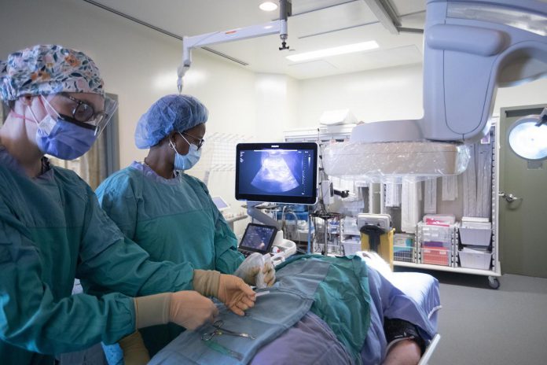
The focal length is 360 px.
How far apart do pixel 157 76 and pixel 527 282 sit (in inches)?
179

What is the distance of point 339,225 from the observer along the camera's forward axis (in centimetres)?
438

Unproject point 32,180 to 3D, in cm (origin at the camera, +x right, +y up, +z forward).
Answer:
(-66, 1, 100)

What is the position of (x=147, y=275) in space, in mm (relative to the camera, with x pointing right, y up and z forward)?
(-403, -297, 1157)

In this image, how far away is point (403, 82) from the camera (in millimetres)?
4828

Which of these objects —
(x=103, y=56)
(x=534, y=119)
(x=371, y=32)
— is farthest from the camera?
(x=371, y=32)

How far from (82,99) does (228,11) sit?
2327mm

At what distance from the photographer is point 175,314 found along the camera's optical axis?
3.37 ft

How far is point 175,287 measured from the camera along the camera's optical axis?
3.90 feet

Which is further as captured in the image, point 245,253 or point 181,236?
point 245,253

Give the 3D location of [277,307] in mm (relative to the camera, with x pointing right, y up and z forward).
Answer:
(15, -430, 1252)

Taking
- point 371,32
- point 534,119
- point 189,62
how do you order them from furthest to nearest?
point 371,32 → point 189,62 → point 534,119

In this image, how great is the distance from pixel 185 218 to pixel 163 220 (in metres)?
0.10

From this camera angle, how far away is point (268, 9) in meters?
3.00

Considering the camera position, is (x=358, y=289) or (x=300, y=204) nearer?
(x=358, y=289)

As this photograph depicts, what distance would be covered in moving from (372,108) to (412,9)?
205 centimetres

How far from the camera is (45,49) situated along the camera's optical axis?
985 mm

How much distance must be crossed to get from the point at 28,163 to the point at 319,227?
11.2ft

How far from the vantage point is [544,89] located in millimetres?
4102

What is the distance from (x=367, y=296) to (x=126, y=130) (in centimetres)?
264

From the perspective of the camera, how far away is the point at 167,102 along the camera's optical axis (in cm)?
158

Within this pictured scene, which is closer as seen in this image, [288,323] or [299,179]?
[288,323]

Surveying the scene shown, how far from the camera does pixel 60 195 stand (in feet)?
3.57
